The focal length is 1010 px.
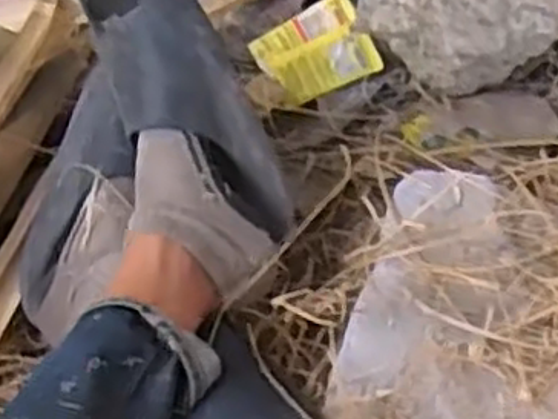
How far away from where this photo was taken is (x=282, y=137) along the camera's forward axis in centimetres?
107.7

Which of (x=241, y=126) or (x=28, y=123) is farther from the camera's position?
(x=28, y=123)

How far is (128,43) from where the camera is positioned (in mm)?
799

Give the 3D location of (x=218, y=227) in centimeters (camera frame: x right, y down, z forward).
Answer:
(-4.7, 1.5, 79.1)

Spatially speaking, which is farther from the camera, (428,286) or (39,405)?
(428,286)

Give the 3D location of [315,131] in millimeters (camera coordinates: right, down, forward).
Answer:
(38, -82, 1073)

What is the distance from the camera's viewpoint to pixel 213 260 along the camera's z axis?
2.586 feet

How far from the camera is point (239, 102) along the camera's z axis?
0.828 meters

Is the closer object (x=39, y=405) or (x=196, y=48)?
(x=39, y=405)

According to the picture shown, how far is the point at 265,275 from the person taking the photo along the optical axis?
841 millimetres

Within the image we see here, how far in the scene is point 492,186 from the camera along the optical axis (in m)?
0.856

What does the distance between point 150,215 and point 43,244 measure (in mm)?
148

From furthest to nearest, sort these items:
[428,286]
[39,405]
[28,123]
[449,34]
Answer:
[449,34] > [28,123] > [428,286] > [39,405]

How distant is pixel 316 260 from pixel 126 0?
0.279 metres

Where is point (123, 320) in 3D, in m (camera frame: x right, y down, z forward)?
(-0.108, 0.077, 0.708)

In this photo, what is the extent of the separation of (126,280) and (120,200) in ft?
0.408

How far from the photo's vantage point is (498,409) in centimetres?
72.2

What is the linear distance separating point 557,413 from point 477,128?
1.276ft

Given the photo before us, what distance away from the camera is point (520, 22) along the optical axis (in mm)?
1043

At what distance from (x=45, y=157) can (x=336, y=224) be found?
0.274 metres

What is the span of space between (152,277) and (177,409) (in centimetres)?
11.4

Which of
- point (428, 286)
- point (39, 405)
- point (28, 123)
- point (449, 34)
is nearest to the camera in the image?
point (39, 405)

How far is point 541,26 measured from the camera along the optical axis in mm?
1039
